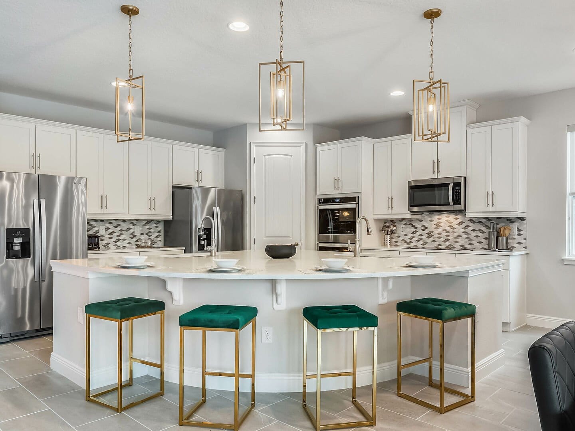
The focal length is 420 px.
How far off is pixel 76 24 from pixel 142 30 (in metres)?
0.45

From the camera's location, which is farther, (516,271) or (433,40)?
(516,271)

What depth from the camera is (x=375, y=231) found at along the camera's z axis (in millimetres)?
5891

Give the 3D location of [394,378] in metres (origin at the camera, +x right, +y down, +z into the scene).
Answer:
(0.78, 1.19, 3.09)

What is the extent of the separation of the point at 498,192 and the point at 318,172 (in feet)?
7.64

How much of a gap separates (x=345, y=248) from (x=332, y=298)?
108 inches

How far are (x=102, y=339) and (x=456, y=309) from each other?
2.38 metres

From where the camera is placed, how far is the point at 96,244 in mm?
5145

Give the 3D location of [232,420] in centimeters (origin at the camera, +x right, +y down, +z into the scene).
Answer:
(-31, 117, 242)

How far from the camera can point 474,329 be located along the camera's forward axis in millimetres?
2684

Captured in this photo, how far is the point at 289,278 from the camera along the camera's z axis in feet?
7.88

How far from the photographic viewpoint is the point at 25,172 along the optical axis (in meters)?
4.43

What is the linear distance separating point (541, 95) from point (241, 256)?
3.78 metres

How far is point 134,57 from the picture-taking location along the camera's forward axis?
3633mm

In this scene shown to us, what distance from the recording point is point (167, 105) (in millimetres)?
5148

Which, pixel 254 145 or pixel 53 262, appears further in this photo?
pixel 254 145

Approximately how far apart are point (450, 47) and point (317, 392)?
284 cm

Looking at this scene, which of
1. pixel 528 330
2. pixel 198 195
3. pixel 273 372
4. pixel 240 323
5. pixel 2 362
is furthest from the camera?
pixel 198 195

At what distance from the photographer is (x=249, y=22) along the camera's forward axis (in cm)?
303

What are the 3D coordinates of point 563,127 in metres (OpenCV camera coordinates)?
(2.98, -0.95, 4.58)

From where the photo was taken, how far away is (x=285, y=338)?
2855mm

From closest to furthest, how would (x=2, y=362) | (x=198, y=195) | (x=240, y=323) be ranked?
(x=240, y=323) → (x=2, y=362) → (x=198, y=195)

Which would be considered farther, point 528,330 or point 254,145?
point 254,145
